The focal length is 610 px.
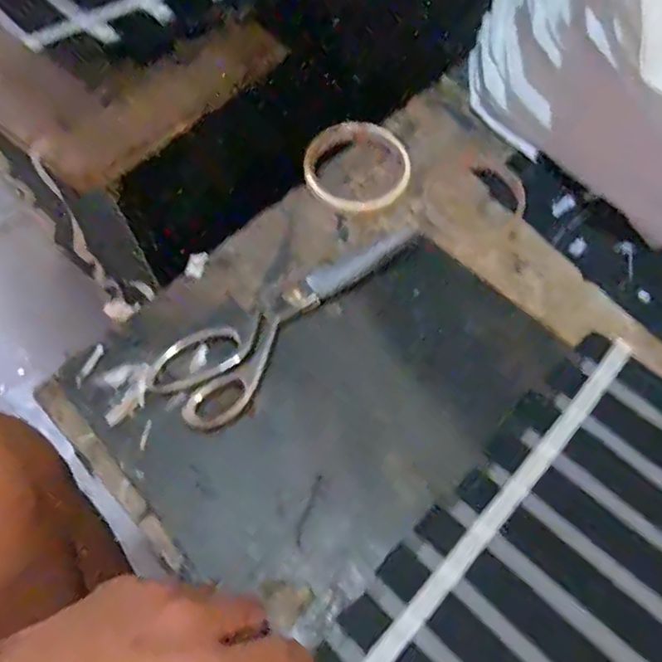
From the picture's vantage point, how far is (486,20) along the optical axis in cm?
55.5

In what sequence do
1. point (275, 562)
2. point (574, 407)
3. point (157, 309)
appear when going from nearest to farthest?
point (275, 562) < point (574, 407) < point (157, 309)

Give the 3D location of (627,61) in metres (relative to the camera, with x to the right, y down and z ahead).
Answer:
(0.200, -0.182, 0.411)

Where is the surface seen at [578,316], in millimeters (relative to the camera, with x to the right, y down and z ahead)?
(188, -11, 464)

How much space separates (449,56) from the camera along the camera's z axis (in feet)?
2.04

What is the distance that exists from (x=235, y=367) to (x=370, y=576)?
0.545 ft

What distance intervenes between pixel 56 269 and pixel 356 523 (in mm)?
886

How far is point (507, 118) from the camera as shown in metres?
0.53

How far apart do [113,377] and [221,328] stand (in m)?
0.09

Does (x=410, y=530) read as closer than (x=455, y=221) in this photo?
Yes

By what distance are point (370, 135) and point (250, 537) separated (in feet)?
1.14

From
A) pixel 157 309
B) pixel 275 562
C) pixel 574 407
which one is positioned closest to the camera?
pixel 275 562

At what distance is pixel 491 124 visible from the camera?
0.54m

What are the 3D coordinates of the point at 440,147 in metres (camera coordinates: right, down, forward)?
(0.097, -0.162, 0.536)

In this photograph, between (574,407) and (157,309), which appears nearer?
(574,407)

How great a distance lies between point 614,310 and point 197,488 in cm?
33.5

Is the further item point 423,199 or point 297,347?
point 423,199

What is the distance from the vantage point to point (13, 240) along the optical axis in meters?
1.03

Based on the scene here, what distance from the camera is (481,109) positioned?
54.2 centimetres

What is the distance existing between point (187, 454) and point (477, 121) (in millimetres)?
377

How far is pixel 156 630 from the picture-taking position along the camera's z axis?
27.2 cm

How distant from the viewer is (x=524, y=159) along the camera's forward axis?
1.732 ft

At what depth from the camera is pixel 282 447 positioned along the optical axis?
0.41 metres
